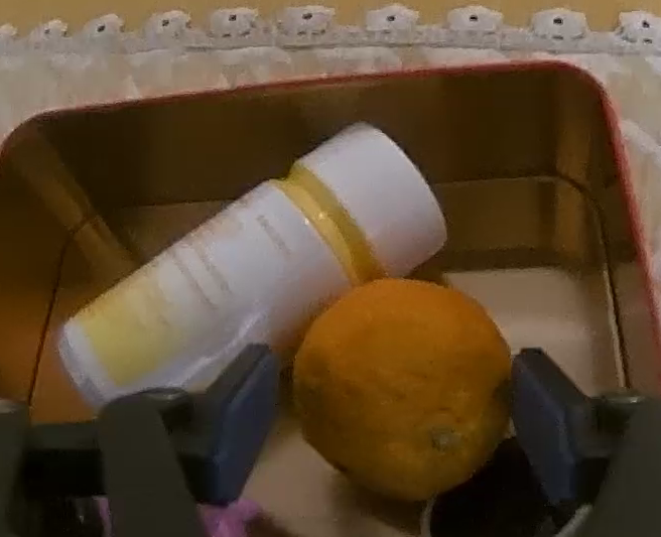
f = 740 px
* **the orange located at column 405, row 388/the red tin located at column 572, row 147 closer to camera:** the orange
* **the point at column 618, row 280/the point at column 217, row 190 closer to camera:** the point at column 618, row 280
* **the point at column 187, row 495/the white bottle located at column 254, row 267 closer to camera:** the point at column 187, row 495
